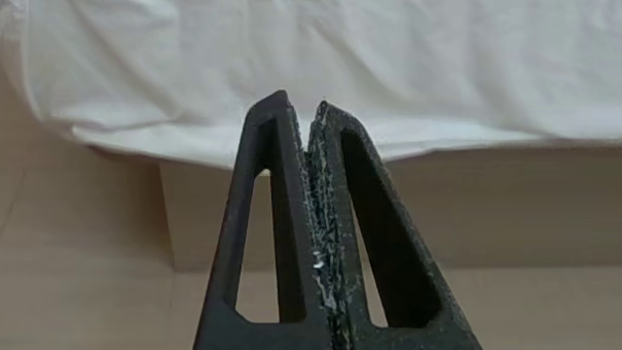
(1) What's the depth of the spot at pixel (x=8, y=177) in this frame?
A) 3103 mm
B) 1172 mm
C) 1907 mm
Solution: B
(2) Tell me the distance from the camera to the spot at pixel (x=606, y=71).
A) 1299 mm
B) 2221 mm
C) 3797 mm
D) 760 mm
Solution: D
(3) Quick one: the spot at pixel (x=472, y=54) or the spot at pixel (x=6, y=159), which is farther out from the camera?
A) the spot at pixel (x=472, y=54)
B) the spot at pixel (x=6, y=159)
Solution: B
